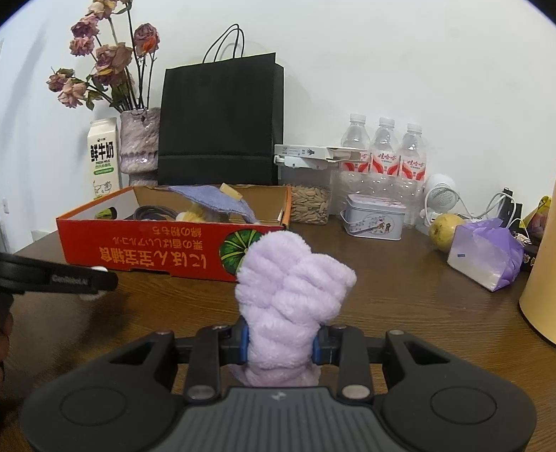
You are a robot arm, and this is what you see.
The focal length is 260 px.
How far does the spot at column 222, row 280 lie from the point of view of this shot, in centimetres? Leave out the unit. 28.8
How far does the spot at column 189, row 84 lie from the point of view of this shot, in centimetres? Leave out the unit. 45.9
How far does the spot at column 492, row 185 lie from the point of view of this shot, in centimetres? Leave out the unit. 48.1
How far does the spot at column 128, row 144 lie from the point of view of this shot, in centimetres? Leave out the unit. 49.9
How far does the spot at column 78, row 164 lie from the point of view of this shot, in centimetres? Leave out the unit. 69.9
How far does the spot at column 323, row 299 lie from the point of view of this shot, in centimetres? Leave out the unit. 10.5
